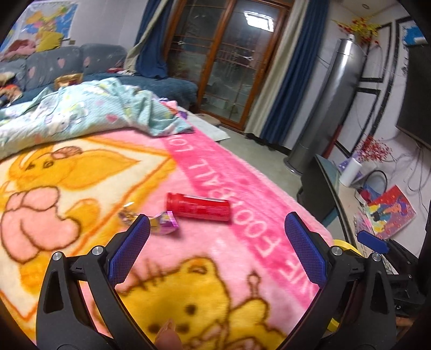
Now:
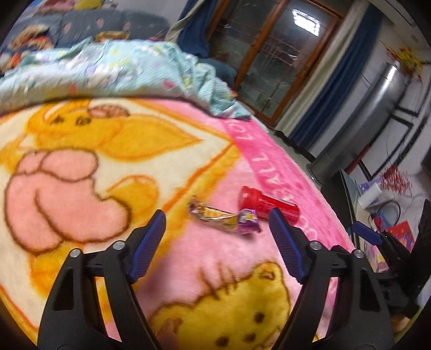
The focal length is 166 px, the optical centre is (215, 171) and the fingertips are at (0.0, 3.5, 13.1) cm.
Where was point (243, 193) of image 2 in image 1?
[167, 199]
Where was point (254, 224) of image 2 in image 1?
[171, 223]
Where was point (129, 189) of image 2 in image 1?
[80, 210]
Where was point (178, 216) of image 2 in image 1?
[114, 225]
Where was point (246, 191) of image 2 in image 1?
[169, 197]
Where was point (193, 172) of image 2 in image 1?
[128, 189]
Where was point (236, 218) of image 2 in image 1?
[156, 220]
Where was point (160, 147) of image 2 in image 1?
[104, 174]
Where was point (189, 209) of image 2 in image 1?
[120, 218]
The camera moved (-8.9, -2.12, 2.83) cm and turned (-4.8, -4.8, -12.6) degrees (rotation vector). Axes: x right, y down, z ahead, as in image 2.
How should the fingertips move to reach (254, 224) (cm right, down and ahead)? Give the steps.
Same point in image 1: (171, 223)
Lens distortion: too large to triangulate
Estimated depth ≈ 16.9 cm
Right of the camera ≈ 4.2 cm
Down from the camera ≈ 5.7 cm
From the fingertips = (right, down, depth) - fingertips = (4.2, 5.7, 16.9) - (0.0, 3.5, 13.1) = (4.2, 2.2, 3.8) cm
Between the fingers? no
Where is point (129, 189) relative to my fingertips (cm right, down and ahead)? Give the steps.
Same point in image 1: (80, 210)
Lens distortion: too large to triangulate
Estimated depth ≈ 16.2 cm
Right of the camera ≈ -9.2 cm
Down from the camera ≈ 2.0 cm
From the fingertips = (right, down, depth) - fingertips = (-9.2, 2.0, 16.2) - (0.0, 3.5, 13.1) = (-9.2, -1.5, 3.1) cm
Between the fingers? no
